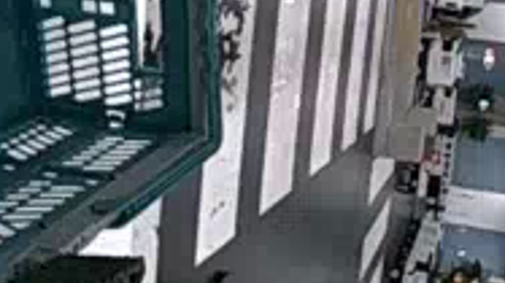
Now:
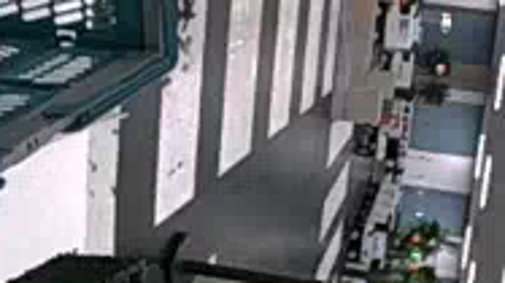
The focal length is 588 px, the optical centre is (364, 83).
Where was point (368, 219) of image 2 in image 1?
[409, 258]
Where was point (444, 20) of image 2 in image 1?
[487, 55]
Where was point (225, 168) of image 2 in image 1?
[266, 207]
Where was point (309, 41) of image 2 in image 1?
[351, 78]
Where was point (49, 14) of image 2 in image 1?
[100, 95]
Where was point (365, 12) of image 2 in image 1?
[408, 48]
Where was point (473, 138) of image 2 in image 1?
out of view
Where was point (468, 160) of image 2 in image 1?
out of view
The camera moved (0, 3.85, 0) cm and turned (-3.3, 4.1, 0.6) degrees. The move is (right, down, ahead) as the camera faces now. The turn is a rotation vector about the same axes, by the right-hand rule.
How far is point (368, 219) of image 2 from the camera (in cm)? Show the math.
Match in image 1: (409, 258)
Lens distortion: small
Without the rotation = (409, 258) rotated by (3.3, -4.1, -0.6) degrees = (368, 221)
Shift in y = 221 - 219 = 2 px, too small to triangulate
Estimated depth ≈ 1044.7 cm
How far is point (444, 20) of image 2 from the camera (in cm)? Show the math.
Match in image 1: (487, 55)
Lens distortion: small
Without the rotation = (487, 55) rotated by (3.3, -4.1, -0.6) degrees = (444, 20)
Shift in x = 444 - 444 = 0 px, too small to triangulate
Estimated depth ≈ 1311.5 cm
